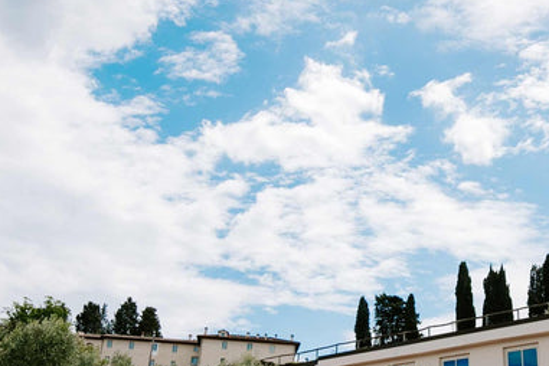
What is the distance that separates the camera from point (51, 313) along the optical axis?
4900cm

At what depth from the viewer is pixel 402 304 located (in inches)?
2593

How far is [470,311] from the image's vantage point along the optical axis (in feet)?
147

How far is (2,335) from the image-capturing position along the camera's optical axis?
1767 cm

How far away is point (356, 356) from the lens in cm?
3104

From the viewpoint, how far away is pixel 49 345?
60.0 feet

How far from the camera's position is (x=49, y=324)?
18.6 metres

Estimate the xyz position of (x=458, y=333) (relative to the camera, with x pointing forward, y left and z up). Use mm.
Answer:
(26308, -7536, -6194)

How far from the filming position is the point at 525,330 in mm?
23979

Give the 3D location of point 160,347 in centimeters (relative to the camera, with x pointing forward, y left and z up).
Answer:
(7688, 1265, -1899)

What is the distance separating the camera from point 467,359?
26134mm
